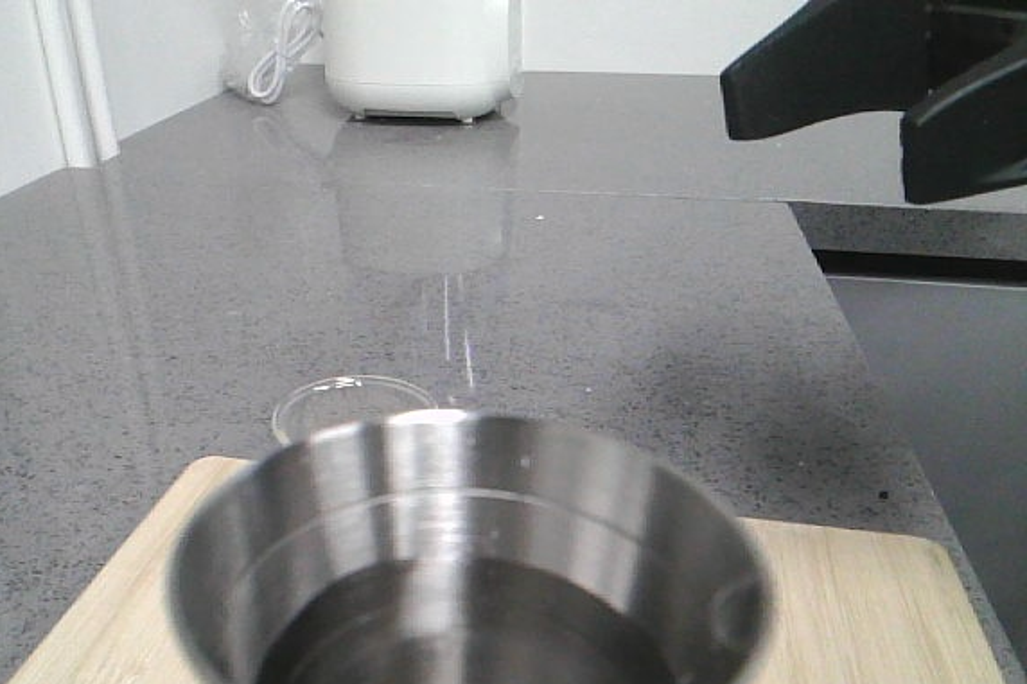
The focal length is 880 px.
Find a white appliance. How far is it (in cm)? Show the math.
Location: (403, 58)
Endpoints: (325, 61), (519, 61)
Size in pixels = 519 - 325 = 194 px
Real size ≈ 20.8 cm
Distance from the camera = focal length × real size / size in pixels = 880 × 20.8 / 194 = 94.4 cm
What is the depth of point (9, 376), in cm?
45.5
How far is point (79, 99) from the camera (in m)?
0.788
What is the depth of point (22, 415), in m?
0.419
